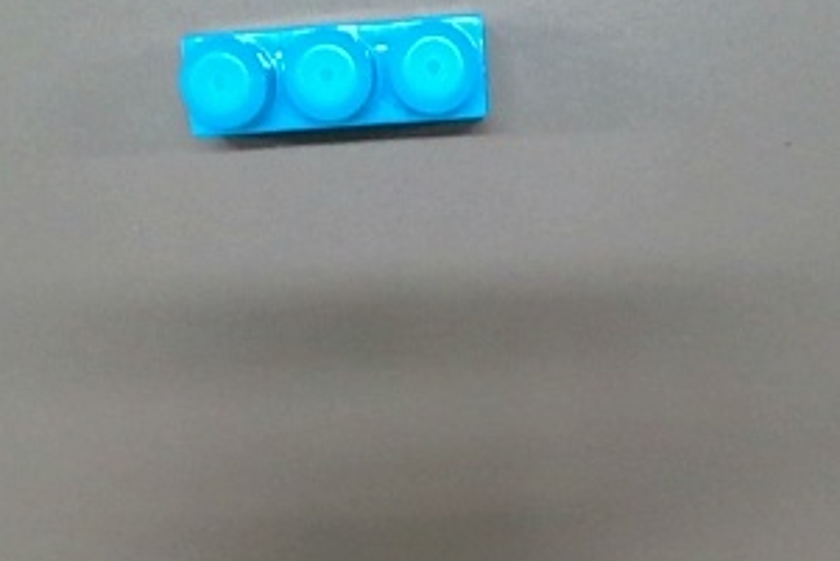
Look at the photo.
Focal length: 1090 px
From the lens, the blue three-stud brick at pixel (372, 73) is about 32.6 centimetres away.
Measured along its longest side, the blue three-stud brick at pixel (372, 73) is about 9.1 centimetres.
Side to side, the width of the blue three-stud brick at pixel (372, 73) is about 3.2 centimetres.
